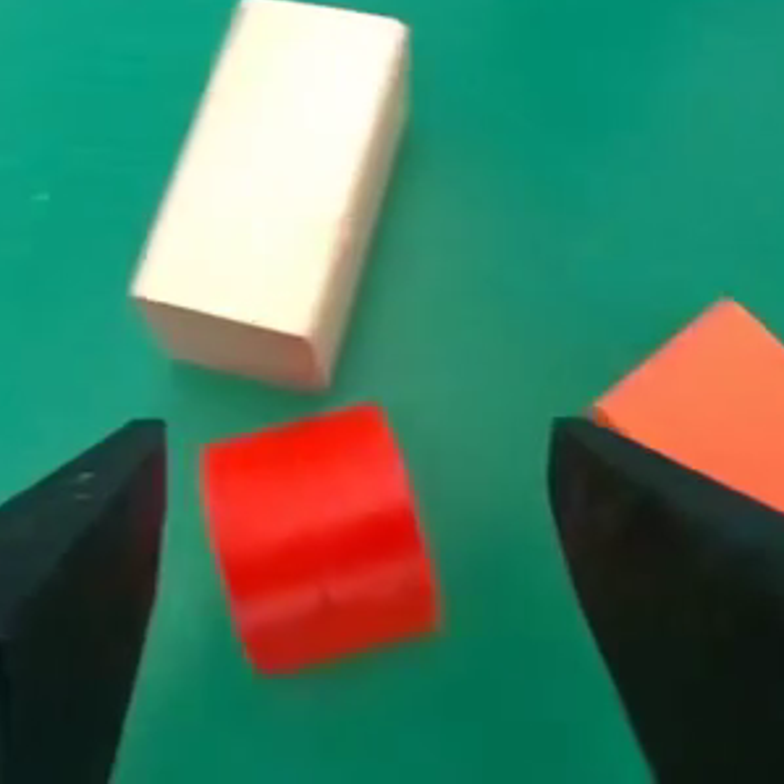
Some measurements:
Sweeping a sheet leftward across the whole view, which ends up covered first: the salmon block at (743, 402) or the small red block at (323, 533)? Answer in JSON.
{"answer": "the salmon block"}
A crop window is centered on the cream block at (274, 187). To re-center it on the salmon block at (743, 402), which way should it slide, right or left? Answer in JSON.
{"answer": "right"}
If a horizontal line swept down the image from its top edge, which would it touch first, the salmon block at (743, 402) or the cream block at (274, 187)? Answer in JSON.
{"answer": "the cream block"}
